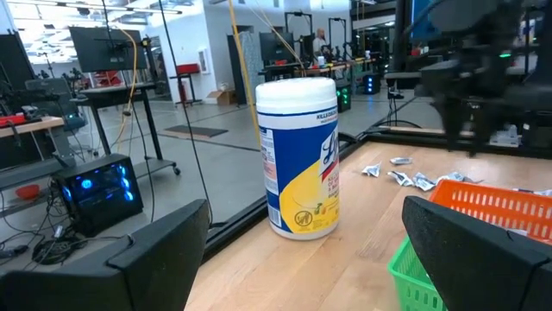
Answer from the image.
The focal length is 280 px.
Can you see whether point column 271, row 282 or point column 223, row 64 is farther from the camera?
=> Point column 223, row 64 is more distant.
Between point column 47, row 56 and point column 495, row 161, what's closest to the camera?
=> Point column 495, row 161 is nearer the lens.
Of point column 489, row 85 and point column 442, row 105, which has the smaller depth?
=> Point column 489, row 85, I think.
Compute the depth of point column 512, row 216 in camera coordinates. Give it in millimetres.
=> That's 357 millimeters.
